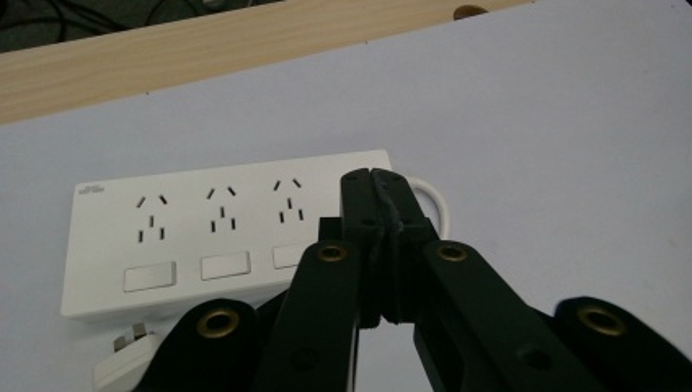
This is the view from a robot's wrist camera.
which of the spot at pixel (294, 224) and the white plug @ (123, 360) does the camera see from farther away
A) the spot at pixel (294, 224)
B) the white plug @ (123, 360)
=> A)
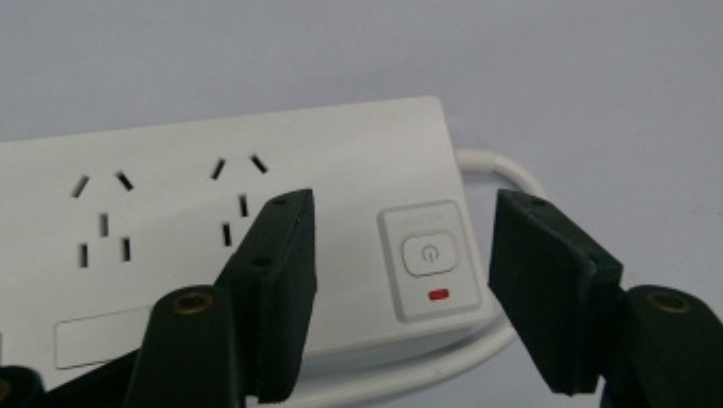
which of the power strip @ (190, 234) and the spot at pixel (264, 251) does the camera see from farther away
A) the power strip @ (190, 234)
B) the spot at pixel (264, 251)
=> A)
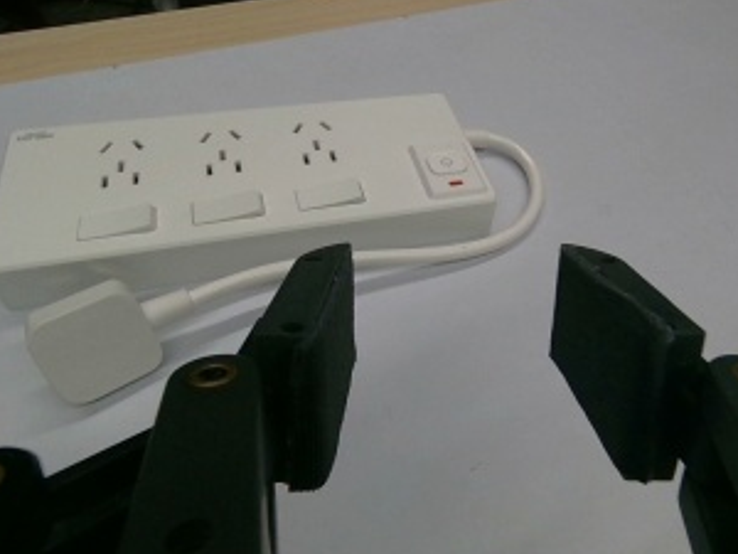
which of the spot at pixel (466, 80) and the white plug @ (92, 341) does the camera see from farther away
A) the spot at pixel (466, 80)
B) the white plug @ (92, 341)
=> A)
